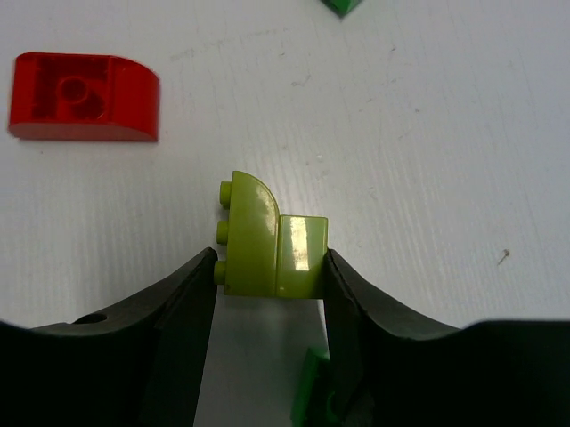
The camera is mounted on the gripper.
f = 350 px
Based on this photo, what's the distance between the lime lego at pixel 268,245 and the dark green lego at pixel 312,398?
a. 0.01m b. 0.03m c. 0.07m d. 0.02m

c. 0.07m

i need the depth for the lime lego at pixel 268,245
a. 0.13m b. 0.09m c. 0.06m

a. 0.13m

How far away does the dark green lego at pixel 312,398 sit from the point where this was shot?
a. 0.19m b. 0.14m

b. 0.14m

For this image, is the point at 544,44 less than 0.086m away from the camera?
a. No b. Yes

a. No

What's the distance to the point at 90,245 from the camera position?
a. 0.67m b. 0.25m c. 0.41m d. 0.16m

d. 0.16m

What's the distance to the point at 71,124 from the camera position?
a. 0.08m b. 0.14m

b. 0.14m

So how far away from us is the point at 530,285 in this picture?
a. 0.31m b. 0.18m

b. 0.18m

